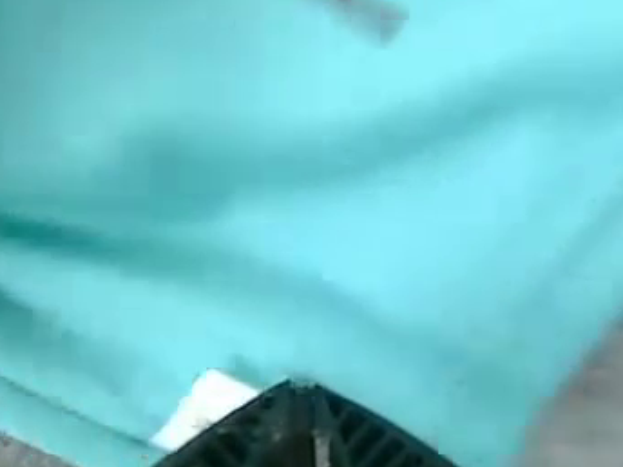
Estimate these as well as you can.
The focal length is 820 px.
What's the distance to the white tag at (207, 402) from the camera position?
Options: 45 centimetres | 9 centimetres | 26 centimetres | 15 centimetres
15 centimetres
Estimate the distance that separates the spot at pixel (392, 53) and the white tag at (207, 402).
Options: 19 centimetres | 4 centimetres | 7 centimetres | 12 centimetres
7 centimetres
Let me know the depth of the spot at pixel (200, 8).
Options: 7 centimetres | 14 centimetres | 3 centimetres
14 centimetres
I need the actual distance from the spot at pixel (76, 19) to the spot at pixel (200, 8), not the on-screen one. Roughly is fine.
2 centimetres
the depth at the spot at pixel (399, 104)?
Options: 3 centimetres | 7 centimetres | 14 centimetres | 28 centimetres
14 centimetres
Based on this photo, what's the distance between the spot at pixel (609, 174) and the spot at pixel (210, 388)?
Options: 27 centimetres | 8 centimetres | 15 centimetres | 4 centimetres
8 centimetres
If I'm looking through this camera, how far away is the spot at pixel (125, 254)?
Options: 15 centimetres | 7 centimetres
15 centimetres
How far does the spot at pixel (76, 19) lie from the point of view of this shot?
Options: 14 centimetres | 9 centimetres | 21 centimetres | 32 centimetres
14 centimetres
